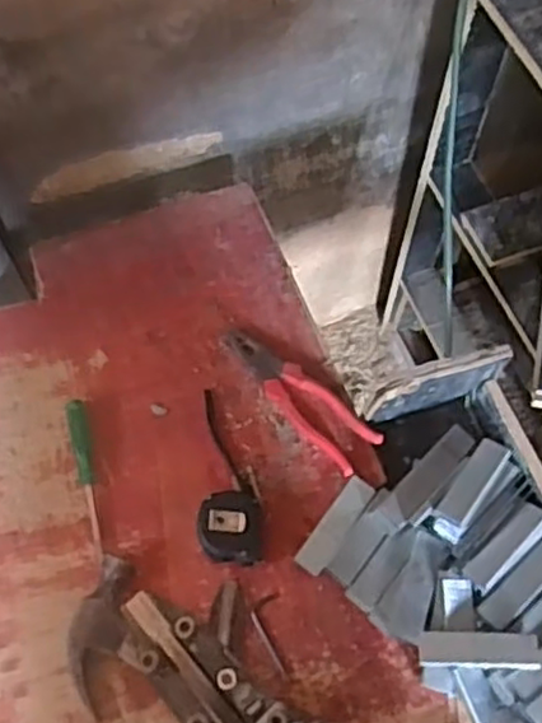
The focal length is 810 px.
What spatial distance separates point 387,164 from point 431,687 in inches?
28.65

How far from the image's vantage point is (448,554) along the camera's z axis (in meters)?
0.790

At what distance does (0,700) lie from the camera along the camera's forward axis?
73.4 centimetres

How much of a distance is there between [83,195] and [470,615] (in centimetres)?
63.9

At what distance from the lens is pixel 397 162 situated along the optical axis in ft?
3.886

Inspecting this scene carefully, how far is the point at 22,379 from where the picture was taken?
0.861 m

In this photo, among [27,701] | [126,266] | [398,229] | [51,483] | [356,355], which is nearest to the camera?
[27,701]

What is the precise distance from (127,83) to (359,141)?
1.262ft

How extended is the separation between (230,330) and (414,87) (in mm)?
433

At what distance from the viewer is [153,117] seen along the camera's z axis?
0.904 m

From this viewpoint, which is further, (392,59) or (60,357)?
(392,59)

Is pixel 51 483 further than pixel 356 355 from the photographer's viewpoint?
No

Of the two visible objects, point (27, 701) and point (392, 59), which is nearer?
point (27, 701)

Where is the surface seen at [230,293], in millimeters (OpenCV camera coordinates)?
(-45, -76, 907)

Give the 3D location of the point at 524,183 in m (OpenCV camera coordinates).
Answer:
(0.400, -0.281, 1.286)

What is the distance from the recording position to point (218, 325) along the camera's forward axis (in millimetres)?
892

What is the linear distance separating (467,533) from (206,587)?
253mm

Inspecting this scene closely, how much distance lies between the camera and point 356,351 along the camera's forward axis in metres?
1.583

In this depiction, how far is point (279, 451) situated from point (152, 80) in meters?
0.410

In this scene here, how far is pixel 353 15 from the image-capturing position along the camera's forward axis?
888mm

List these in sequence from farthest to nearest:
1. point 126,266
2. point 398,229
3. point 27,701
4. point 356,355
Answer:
1. point 356,355
2. point 398,229
3. point 126,266
4. point 27,701

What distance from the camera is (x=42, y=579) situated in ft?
2.563

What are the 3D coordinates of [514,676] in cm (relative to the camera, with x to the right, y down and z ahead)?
(21.6, 27.9, 73.9)
